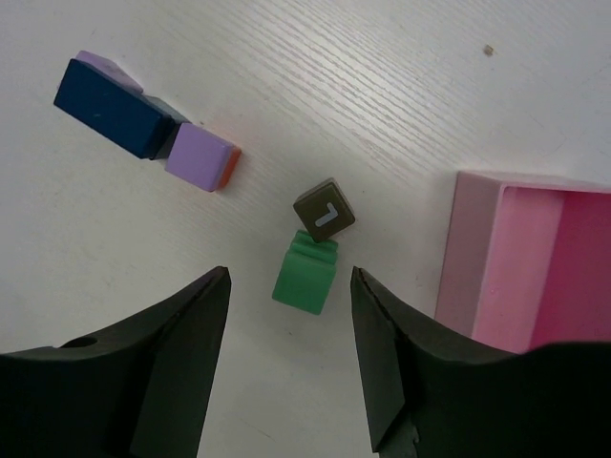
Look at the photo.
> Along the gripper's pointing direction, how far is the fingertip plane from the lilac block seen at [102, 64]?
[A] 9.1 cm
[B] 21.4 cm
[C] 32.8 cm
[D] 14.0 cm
D
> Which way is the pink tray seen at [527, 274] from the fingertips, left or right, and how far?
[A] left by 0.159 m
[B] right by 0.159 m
B
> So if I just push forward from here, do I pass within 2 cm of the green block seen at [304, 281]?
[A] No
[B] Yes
A
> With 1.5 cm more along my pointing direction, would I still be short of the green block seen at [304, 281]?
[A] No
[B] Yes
B
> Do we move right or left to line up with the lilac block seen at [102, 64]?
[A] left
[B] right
A
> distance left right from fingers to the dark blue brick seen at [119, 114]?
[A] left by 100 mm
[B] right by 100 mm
A
